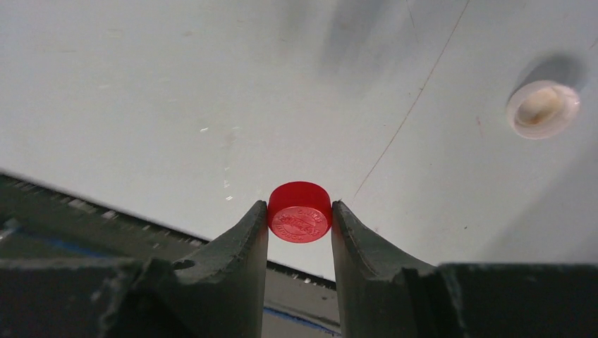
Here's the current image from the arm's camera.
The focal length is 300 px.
Along the camera's viewing axis, the spot at <408, 319> is 1.9 inches out.
The spot at <291, 139> is farther from the camera than the spot at <521, 28> by 1.9 inches.
The depth of the spot at <373, 55> is 6.5 inches.
Comparing how far the spot at <70, 27> and the spot at <378, 270> are from the camera, the nearer is the spot at <378, 270>.
The distance from the camera to the spot at <15, 27> comes out to 7.0 inches.
The actual distance between the spot at <521, 28> and the spot at <408, 319> is close to 6.6 inches.
